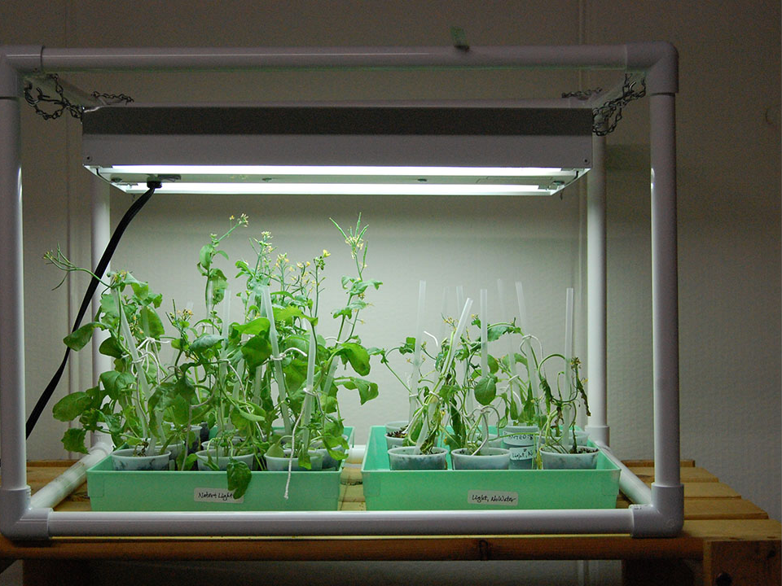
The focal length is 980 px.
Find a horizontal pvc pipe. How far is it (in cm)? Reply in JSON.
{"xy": [333, 58], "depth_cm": 104.5}
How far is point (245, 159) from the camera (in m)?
1.086
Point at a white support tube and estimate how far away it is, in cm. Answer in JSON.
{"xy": [336, 522], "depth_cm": 103.6}
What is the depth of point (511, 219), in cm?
146.3
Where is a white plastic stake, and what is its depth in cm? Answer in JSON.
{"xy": [276, 359], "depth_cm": 110.0}
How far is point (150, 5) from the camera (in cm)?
146.3
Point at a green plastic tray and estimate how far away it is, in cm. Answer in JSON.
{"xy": [210, 490], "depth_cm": 107.5}
